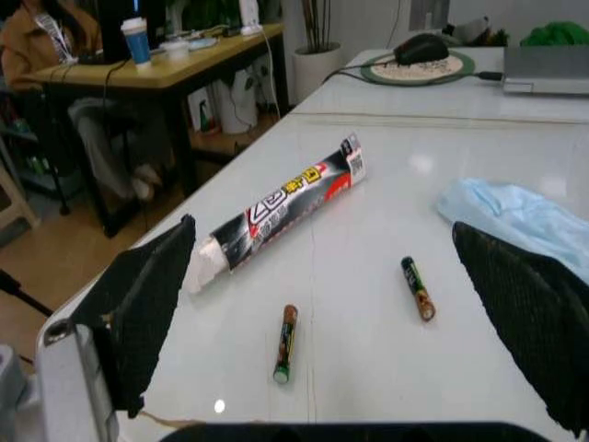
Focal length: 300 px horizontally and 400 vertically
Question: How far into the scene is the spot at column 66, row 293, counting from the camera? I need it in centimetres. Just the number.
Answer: 152.7

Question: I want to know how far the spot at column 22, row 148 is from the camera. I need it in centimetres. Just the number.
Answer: 226.3

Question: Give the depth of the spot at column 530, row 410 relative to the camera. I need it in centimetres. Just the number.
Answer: 15.7

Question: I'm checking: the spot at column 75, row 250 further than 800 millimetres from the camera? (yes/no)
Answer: Yes.

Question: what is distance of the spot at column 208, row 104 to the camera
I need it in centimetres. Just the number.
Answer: 280.1

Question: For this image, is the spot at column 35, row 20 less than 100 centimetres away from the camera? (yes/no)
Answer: No.

